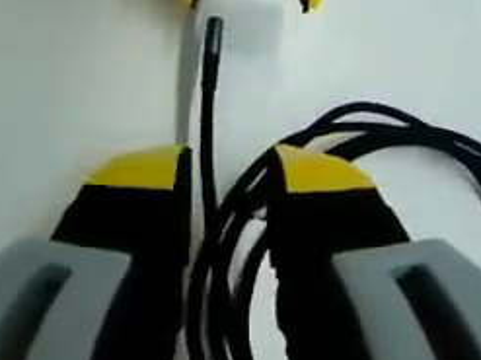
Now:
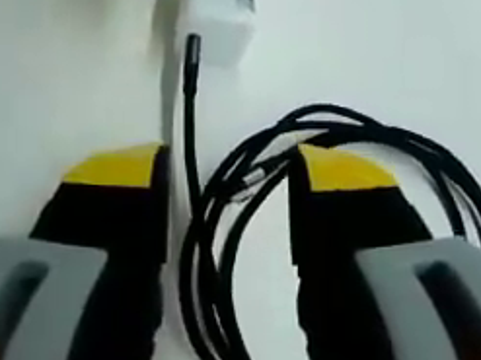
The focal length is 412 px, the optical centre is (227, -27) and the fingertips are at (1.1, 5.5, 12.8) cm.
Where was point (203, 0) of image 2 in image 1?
out of view
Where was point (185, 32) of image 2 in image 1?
[206, 15]
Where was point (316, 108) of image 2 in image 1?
[356, 107]
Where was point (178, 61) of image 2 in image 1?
[197, 49]
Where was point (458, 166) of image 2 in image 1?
out of view
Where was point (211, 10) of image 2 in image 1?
out of view
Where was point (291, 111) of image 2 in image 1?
[327, 112]
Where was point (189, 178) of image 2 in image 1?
[204, 180]
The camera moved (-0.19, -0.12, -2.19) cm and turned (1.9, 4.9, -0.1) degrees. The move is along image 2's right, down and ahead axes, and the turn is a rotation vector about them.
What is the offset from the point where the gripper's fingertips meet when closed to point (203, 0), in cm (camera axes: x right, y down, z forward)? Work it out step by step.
In image 1: out of view, so can't triangulate
Depth ≈ 19.5 cm
Right of the camera = (x - centre x) × depth / focal length = (203 - 227) × 19.5 / 412 = -1.1 cm
Down from the camera = (y - centre y) × depth / focal length = (0 - (-27)) × 19.5 / 412 = 1.3 cm
Offset = (right, down, depth) - fingertips = (-1.1, 1.3, 19.5) - (1.1, 5.5, 12.8) = (-2.2, -4.2, 6.7) cm
Between the fingers? no
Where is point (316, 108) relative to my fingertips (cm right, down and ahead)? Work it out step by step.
In image 1: (356, 107)
Lens distortion: too large to triangulate
Depth ≈ 19.0 cm
Right of the camera ≈ 4.3 cm
Down from the camera ≈ 6.6 cm
Offset = (right, down, depth) - fingertips = (4.3, 6.6, 19.0) - (1.1, 5.5, 12.8) = (3.2, 1.1, 6.2) cm
Between the fingers? no
